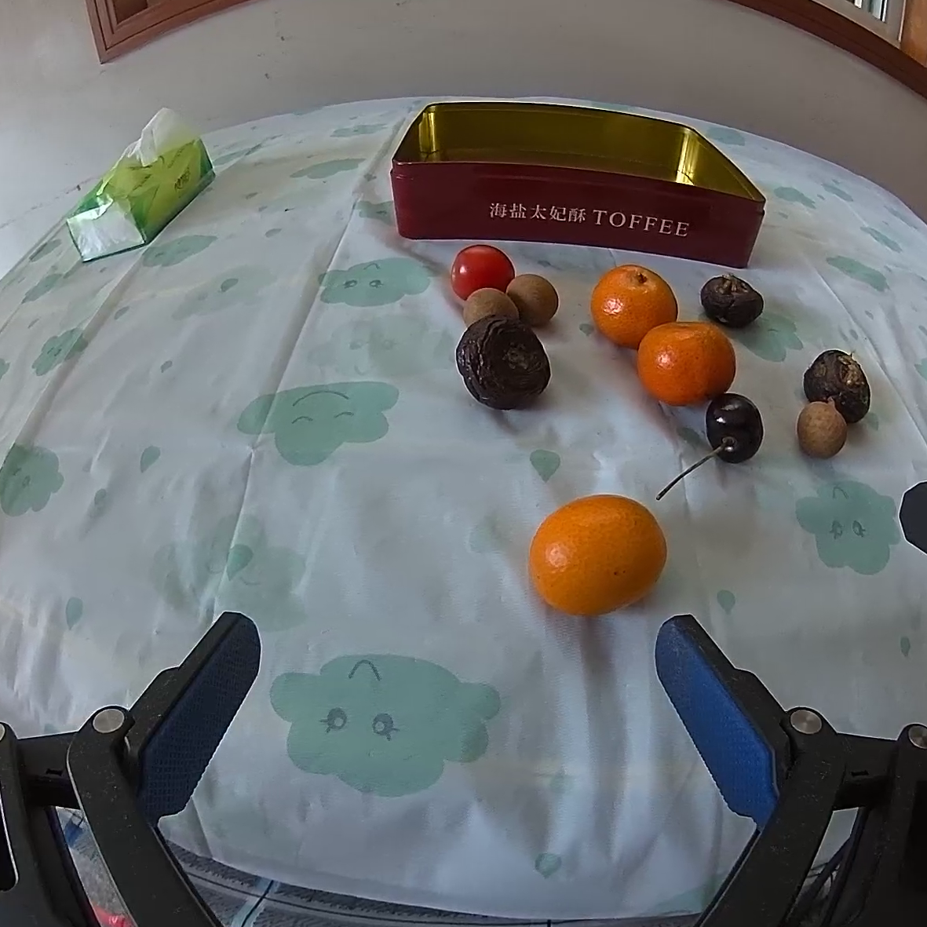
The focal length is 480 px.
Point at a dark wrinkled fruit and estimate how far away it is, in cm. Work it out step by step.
Position in the image: (500, 358)
Endpoints: (482, 318), (522, 405)
Apparent size = √((522 - 482)² + (405 - 318)²) = 96 px
Physical size ≈ 3.7 cm
Depth = focal length × physical size / apparent size = 480 × 3.7 / 96 = 18.5 cm
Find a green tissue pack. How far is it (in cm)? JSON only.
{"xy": [164, 170], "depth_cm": 31.2}
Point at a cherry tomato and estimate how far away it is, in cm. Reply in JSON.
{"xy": [483, 266], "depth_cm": 21.3}
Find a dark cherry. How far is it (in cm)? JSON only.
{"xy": [735, 425], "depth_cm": 16.2}
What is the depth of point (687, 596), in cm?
14.7
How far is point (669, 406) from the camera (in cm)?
19.1
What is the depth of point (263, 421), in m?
0.196
